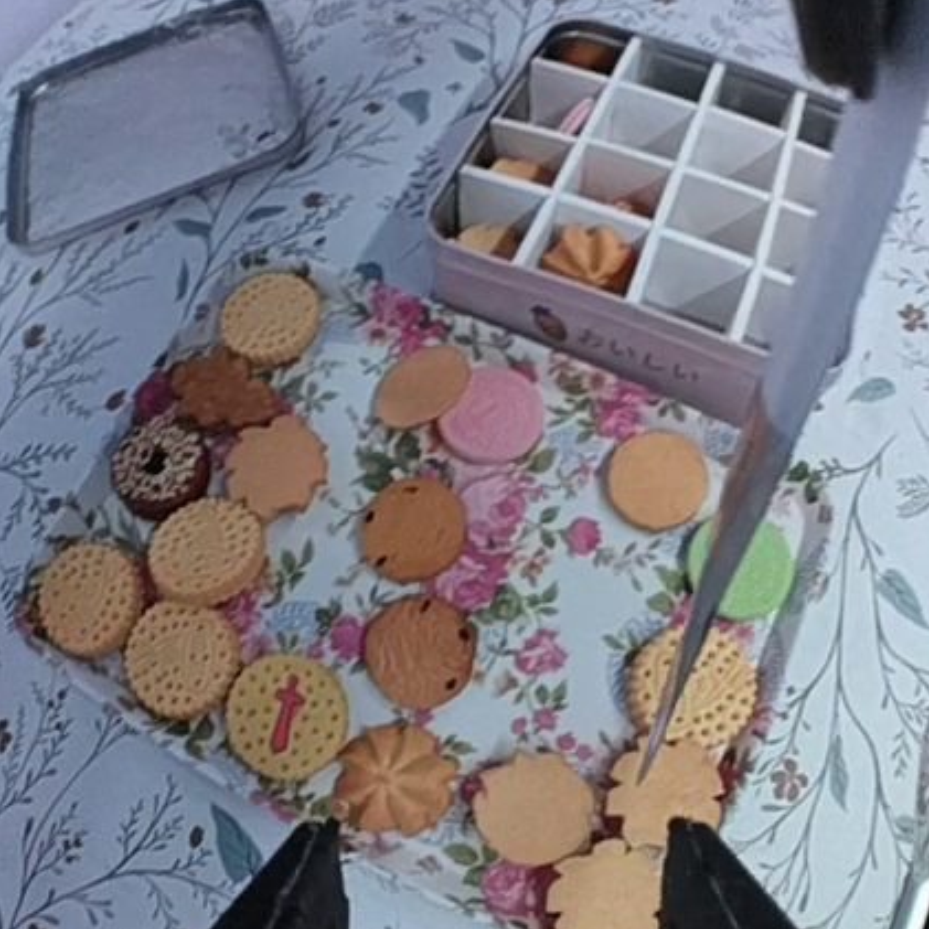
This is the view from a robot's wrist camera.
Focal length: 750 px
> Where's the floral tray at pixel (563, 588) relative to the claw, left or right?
To reach the floral tray at pixel (563, 588), the hand has to go right.
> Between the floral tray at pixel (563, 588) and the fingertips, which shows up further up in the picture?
In the picture, the floral tray at pixel (563, 588) appears further up.
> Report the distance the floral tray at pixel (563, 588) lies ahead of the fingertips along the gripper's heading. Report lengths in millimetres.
Measured along the approach axis, the fingertips are short of the floral tray at pixel (563, 588) by 179mm.
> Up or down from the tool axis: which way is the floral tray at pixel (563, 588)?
For pointing at the floral tray at pixel (563, 588), the required vertical shift in gripper coordinates is down.
